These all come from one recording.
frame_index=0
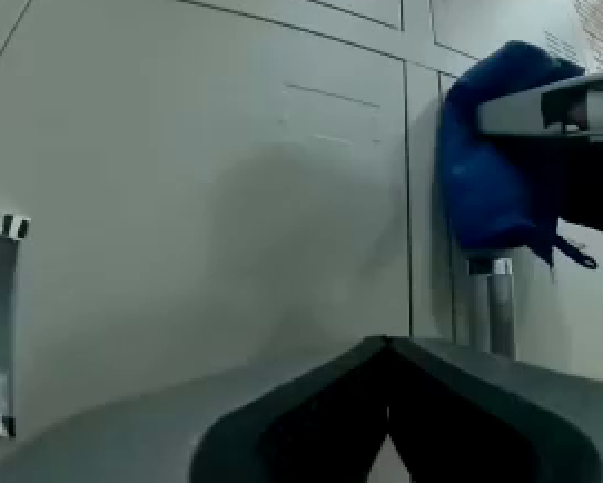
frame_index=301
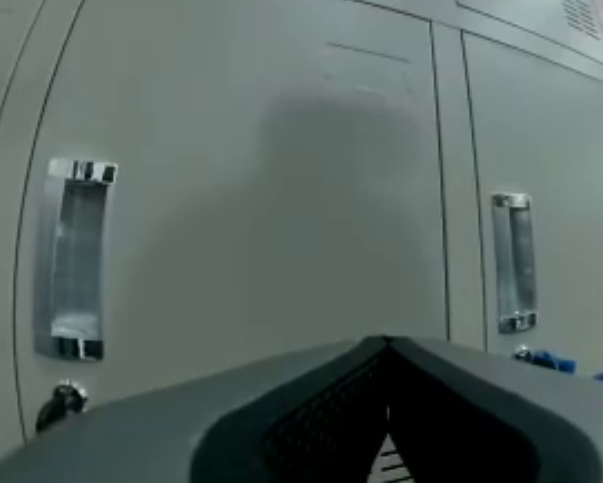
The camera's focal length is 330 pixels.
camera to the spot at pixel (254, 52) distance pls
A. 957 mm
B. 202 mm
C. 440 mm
B
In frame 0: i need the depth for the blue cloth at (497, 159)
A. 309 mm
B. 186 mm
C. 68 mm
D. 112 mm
B
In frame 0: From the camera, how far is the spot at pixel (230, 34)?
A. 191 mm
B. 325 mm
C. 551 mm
A
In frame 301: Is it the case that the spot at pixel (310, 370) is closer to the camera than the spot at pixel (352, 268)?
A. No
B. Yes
B
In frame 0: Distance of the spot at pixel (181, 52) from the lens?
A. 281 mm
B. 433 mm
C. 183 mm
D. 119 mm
C
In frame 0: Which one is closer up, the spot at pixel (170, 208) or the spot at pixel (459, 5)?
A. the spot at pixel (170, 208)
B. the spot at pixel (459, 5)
A
